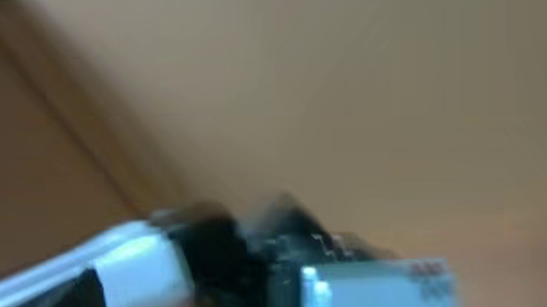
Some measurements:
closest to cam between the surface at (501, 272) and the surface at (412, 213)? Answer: The surface at (501, 272) is the nearer one.
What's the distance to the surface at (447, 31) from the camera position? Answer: The camera is 28.9 in from the surface at (447, 31).
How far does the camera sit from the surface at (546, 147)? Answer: Roughly 29.9 in.
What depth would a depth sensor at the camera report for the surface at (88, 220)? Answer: Approximately 44.1 in.
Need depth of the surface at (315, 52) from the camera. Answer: Roughly 34.2 in from the viewpoint.
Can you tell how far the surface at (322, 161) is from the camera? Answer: It's roughly 39.4 in from the lens.
